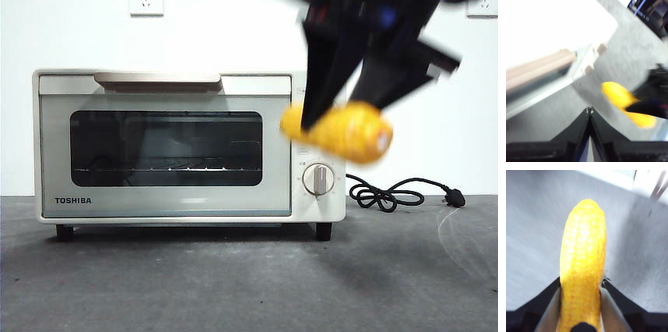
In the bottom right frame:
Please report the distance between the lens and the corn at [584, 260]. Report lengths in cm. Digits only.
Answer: 10.4
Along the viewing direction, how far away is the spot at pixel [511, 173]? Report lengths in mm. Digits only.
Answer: 293
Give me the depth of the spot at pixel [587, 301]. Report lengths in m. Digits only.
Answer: 0.104
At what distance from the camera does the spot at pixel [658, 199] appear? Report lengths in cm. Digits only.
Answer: 25.1
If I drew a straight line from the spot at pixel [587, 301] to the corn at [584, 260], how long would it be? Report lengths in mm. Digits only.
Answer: 26
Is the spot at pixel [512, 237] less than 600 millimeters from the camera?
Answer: Yes
